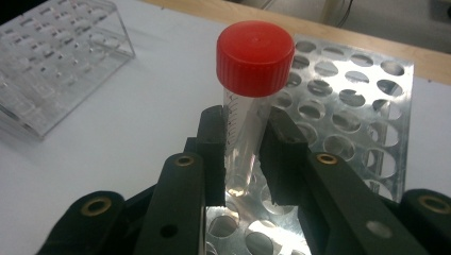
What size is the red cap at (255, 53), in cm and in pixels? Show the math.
Real size ≈ 2.1 cm
Edges: (255, 21), (255, 97)
Apparent size = 97 − 21 = 76 px
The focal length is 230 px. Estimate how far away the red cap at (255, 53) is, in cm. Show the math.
Distance = focal length × real size ÷ apparent size = 230 × 2.1 ÷ 76 = 6.4 cm
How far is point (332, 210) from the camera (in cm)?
5.6
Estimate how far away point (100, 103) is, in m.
0.27
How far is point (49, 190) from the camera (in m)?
0.21
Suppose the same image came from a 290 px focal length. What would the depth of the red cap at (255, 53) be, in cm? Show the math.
Distance = focal length × real size ÷ apparent size = 290 × 2.1 ÷ 76 = 8.0 cm
